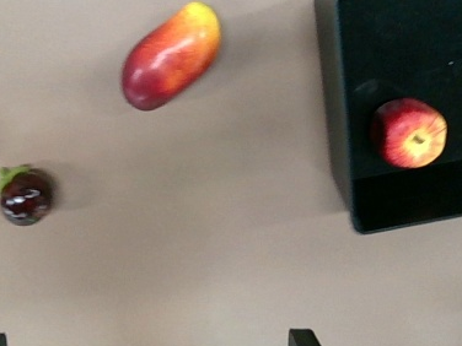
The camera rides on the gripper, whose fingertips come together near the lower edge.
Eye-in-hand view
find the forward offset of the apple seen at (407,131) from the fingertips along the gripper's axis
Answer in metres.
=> Still 0.316 m.
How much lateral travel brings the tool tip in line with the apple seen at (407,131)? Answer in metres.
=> About 0.236 m to the right.
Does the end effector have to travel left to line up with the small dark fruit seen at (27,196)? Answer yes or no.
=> Yes
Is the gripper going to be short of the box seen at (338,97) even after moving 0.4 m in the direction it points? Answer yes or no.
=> No
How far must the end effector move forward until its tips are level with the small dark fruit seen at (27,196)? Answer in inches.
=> 13.8 in along the approach axis.
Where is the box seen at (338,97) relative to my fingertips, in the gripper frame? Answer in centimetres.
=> Move 15.8 cm to the right, 9.8 cm up and 29.3 cm forward.
